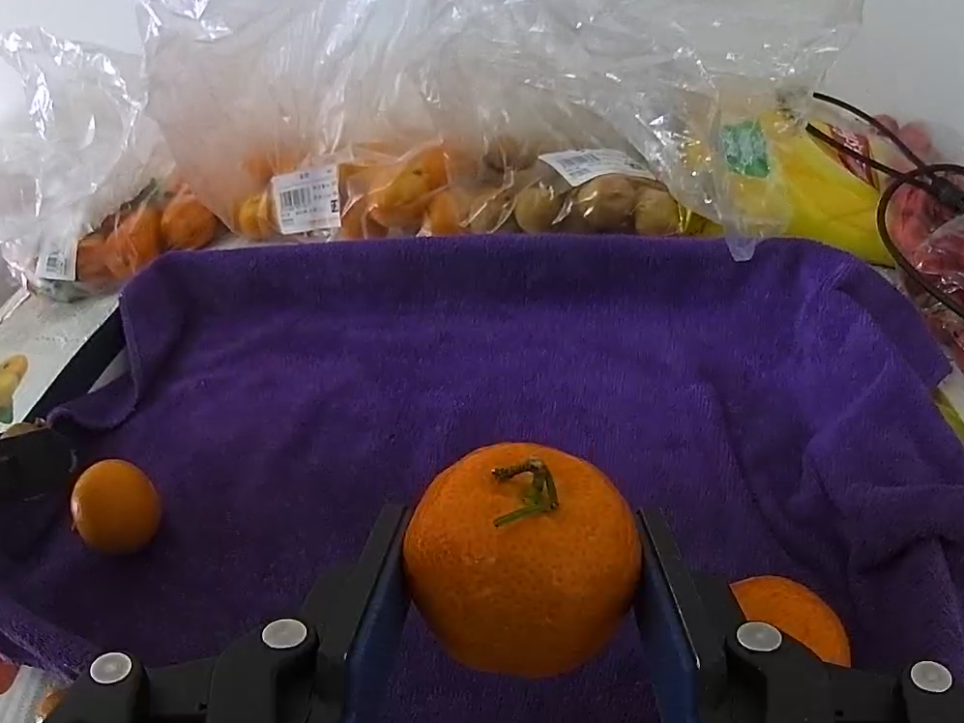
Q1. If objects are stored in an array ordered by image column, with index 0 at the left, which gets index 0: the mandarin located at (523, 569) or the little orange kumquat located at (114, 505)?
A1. the little orange kumquat

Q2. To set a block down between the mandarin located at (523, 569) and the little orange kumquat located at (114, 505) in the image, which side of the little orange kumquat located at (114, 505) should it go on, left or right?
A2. right

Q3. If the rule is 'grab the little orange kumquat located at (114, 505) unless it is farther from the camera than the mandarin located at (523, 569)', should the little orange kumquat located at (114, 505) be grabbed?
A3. no

